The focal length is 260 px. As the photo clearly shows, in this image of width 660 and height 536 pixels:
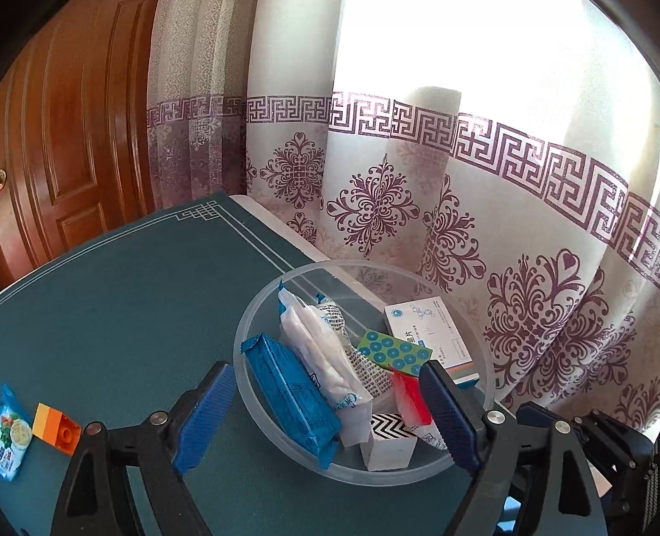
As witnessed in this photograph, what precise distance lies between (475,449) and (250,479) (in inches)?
5.97

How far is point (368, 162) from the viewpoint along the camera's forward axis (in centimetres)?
27.8

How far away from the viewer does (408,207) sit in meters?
0.34

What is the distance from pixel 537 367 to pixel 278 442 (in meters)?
0.23

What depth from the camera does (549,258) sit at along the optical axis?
0.14 meters

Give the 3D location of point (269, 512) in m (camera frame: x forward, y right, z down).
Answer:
(0.110, -0.040, 0.156)

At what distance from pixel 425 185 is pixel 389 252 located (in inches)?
4.58

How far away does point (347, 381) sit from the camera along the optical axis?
164 millimetres

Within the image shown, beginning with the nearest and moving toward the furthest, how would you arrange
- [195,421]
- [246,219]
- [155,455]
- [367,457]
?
[155,455] < [195,421] < [367,457] < [246,219]

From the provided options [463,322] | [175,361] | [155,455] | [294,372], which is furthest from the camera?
[463,322]

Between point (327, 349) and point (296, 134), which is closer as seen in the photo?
point (327, 349)

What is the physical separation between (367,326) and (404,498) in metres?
0.17

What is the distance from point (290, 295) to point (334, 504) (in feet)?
0.53

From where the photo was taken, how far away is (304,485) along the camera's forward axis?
0.427ft

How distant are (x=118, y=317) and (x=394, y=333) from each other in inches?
11.49

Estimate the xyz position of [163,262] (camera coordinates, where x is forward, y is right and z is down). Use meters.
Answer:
(0.297, -0.220, -0.012)

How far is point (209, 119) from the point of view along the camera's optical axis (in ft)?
1.31

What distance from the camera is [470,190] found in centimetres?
21.2

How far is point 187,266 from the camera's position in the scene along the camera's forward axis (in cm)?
29.8

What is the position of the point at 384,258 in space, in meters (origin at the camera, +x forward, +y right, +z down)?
(0.394, 0.082, -0.014)

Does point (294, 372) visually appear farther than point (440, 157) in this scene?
No

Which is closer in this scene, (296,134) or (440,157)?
(440,157)

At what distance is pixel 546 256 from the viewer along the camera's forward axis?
0.472 feet
